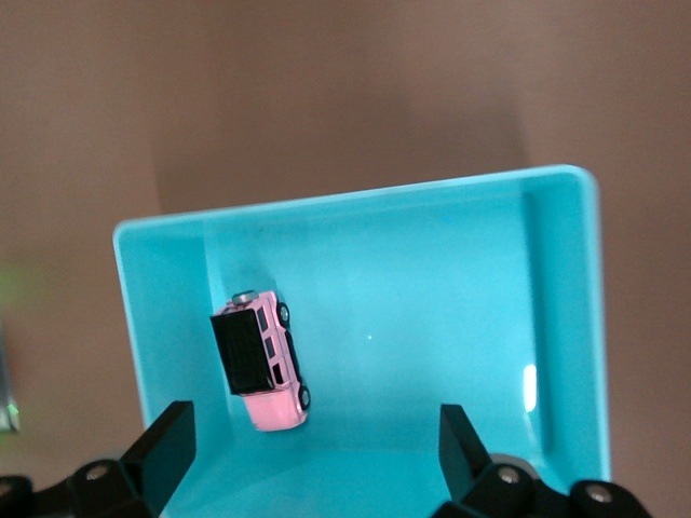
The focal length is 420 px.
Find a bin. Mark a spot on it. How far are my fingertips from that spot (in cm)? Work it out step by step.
Where the fingertips would meet: at (320, 412), depth: about 16.4 cm
Bin: at (567, 324), depth: about 29.0 cm
Forward = object depth - fingertip depth = 29.0 - 16.4 = 12.6 cm
Right of the fingertips: about 16.4 cm
Down from the fingertips: about -1.5 cm
Distance = sqrt(forward^2 + right^2 + down^2) = sqrt(12.6^2 + 16.4^2 + (-1.5)^2) = 20.7 cm
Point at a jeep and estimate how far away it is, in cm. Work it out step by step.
Location: (262, 362)
Edges: (244, 292), (278, 429)
Size in the image = sqrt((278 - 244)^2 + (429 - 292)^2) = 141 px
Real size: about 12.6 cm
Distance from the camera = focal length * real size / size in the image = 420 * 12.6 / 141 = 37.5 cm
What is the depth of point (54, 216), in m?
0.439
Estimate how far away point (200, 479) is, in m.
0.363
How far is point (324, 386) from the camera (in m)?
0.389
